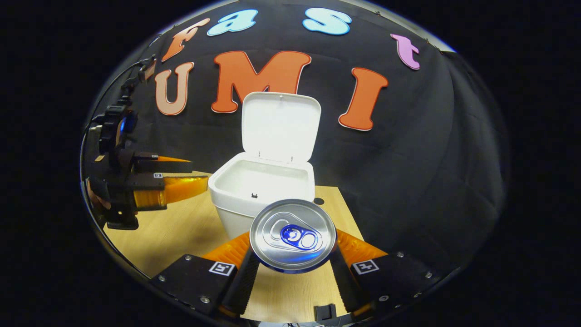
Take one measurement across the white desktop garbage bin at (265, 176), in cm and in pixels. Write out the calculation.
Physical size: about 21.3 cm
Opposite edges: (225, 163), (312, 169)
Size in the image = sqrt((312 - 225)^2 + (169 - 163)^2) = 87 px
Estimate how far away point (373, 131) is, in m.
0.516
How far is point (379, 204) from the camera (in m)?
0.658
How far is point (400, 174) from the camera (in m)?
0.540
